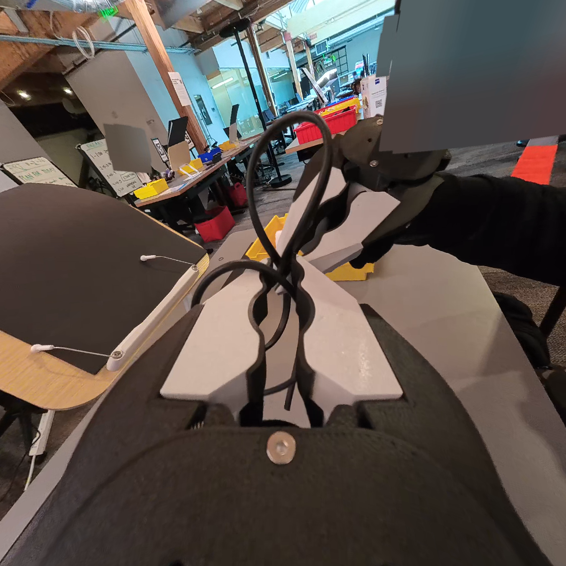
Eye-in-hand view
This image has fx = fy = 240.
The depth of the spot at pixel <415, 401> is six centimetres.
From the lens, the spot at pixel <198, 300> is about fourteen centimetres away.
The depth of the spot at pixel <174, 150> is two hundred forty-two centimetres.
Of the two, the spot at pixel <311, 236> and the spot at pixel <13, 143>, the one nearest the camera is the spot at pixel <311, 236>.
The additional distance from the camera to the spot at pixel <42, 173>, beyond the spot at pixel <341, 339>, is one hundred fourteen centimetres.
